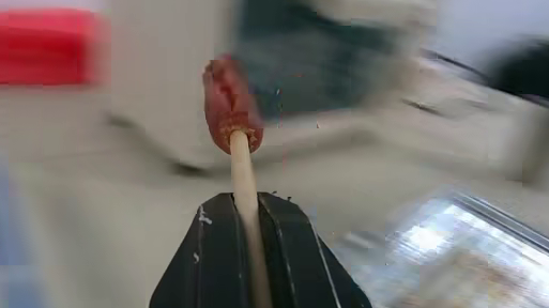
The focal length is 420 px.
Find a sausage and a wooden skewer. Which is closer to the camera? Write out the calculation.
Sausage: pixel (231, 106), depth ≈ 13.5 cm
Wooden skewer: pixel (248, 233), depth ≈ 8.4 cm
Comparison: 8.4 < 13.5
Answer: wooden skewer
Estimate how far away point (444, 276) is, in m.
0.27
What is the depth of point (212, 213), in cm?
8.3
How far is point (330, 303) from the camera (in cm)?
6.3
